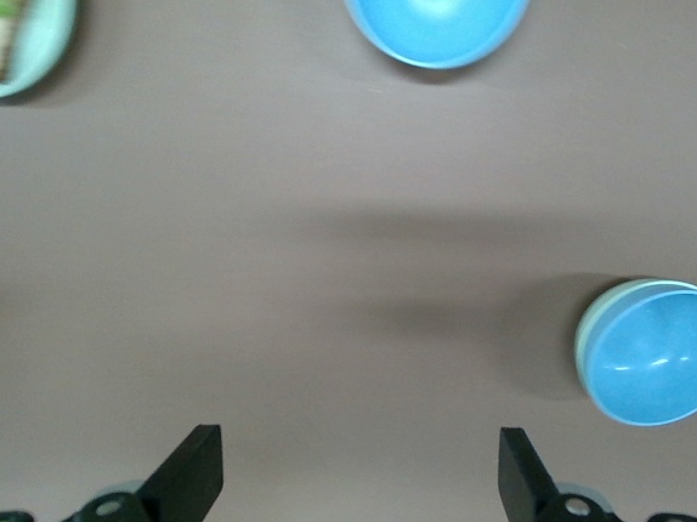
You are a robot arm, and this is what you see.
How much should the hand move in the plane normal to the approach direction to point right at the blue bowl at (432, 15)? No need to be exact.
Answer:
right 4 cm / up 24 cm
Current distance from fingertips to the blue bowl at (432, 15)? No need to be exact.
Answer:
35 cm
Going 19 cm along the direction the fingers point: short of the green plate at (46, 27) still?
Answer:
yes
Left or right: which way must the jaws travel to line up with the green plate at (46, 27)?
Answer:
left
